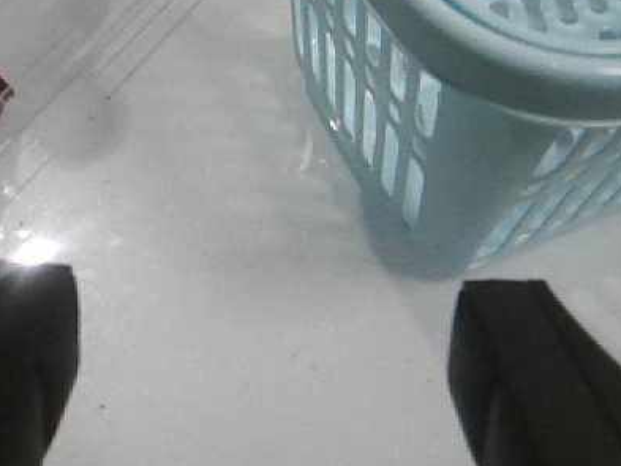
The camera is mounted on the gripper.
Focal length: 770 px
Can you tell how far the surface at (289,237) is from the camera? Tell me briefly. From the viewpoint of this photo, the surface at (289,237) is 38.7 cm away.
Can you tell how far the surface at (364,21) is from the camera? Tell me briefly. From the viewpoint of this photo, the surface at (364,21) is 29.4 cm away.
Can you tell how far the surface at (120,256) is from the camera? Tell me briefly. From the viewpoint of this photo, the surface at (120,256) is 37.6 cm away.
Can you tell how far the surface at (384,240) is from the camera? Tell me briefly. From the viewpoint of this photo, the surface at (384,240) is 38.8 cm away.
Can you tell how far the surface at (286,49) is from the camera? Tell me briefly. From the viewpoint of this photo, the surface at (286,49) is 44.8 cm away.
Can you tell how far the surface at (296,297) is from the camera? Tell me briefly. From the viewpoint of this photo, the surface at (296,297) is 37.1 cm away.
